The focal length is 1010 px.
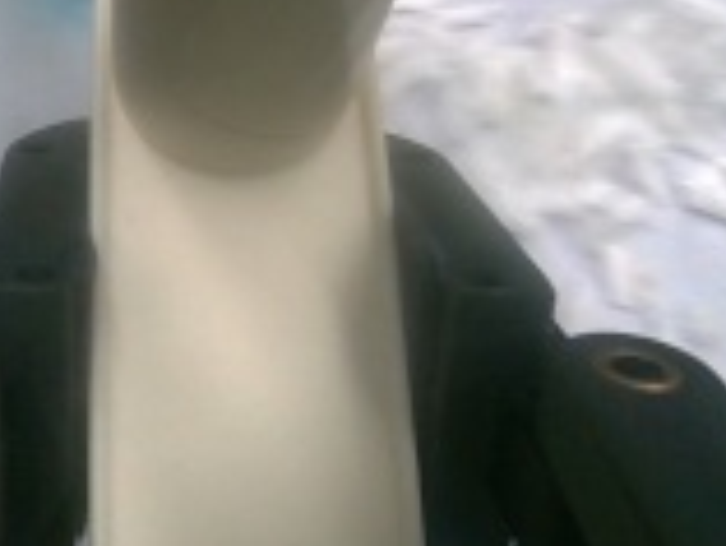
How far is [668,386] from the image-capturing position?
0.08 metres

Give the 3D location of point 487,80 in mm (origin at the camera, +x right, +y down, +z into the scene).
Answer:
(31, -51, 274)

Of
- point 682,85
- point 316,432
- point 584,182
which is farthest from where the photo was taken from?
point 682,85

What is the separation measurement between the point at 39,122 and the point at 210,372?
0.17 m

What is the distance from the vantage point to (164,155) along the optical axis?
94 millimetres

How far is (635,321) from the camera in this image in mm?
254

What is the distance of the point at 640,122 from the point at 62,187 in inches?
8.97

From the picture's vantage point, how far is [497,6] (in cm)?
30.4

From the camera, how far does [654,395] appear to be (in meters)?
0.08

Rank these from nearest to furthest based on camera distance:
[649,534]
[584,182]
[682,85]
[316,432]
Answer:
[649,534], [316,432], [584,182], [682,85]

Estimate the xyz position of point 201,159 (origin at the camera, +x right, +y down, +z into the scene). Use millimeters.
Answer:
(-15, -11, 93)

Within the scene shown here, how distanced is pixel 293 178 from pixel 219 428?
1.00 inches

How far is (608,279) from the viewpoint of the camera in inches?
10.17

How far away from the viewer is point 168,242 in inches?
3.53

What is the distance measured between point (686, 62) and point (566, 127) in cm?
5.6

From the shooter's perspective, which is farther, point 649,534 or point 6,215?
point 6,215

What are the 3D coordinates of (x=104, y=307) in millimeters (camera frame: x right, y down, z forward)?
(-22, 3, 85)

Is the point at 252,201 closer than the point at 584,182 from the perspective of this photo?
Yes

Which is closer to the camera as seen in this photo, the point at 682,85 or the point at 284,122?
the point at 284,122

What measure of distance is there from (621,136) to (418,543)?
22.2cm

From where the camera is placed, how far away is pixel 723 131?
0.980ft

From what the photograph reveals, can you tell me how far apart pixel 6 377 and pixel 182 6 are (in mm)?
33

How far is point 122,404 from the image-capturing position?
0.08 metres
